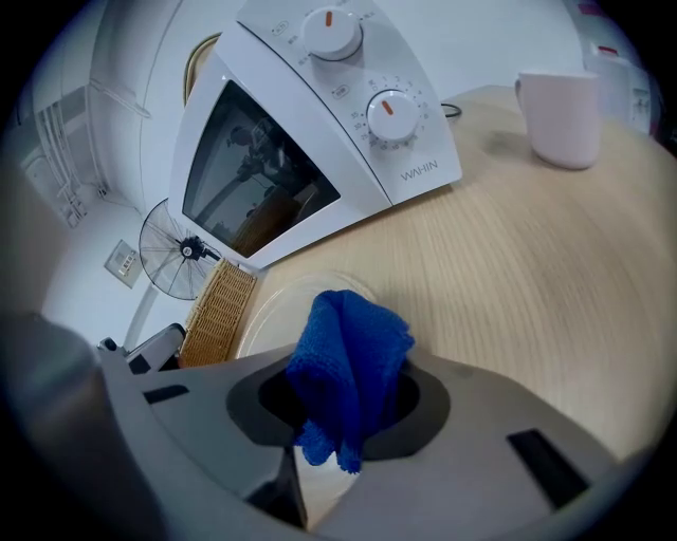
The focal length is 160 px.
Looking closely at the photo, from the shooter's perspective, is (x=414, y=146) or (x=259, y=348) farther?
(x=259, y=348)

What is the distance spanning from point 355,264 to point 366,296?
0.046 metres

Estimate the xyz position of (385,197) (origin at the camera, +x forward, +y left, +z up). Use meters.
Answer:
(0.161, -0.049, 0.074)

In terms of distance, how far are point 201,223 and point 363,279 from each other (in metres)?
0.318

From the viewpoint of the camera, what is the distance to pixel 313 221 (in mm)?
210

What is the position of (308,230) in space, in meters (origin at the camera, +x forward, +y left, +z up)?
(0.227, 0.046, 0.051)

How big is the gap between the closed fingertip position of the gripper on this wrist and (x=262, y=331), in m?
0.175

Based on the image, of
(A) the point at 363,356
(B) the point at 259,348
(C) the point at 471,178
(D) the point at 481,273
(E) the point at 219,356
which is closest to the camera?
(A) the point at 363,356

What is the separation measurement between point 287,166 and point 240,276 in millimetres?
299

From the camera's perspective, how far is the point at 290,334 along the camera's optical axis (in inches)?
7.31

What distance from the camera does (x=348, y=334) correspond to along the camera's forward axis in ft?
0.295

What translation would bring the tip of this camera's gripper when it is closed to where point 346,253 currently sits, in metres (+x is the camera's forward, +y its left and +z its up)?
(0.100, -0.015, 0.070)

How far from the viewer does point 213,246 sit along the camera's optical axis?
1.006 ft

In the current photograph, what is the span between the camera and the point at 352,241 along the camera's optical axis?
0.692ft

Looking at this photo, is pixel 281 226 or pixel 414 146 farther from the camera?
pixel 281 226

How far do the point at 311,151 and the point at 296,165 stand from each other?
0.95 inches

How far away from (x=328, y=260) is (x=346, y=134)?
15.2cm

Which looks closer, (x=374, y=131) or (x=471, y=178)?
(x=374, y=131)

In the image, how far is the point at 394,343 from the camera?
0.078m

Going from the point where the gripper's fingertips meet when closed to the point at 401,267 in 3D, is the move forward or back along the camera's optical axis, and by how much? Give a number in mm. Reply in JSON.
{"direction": "forward", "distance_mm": 38}

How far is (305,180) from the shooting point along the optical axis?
16.4cm

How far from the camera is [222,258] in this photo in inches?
12.99

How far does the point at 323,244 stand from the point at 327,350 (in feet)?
0.661

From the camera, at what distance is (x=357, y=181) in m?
0.153

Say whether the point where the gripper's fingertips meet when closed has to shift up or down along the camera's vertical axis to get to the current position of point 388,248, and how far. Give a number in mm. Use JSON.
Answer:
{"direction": "up", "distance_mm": 71}

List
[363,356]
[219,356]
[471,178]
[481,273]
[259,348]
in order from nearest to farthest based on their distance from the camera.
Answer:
[363,356] < [481,273] < [471,178] < [259,348] < [219,356]

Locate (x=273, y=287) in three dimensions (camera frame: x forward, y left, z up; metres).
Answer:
(0.291, 0.127, -0.042)
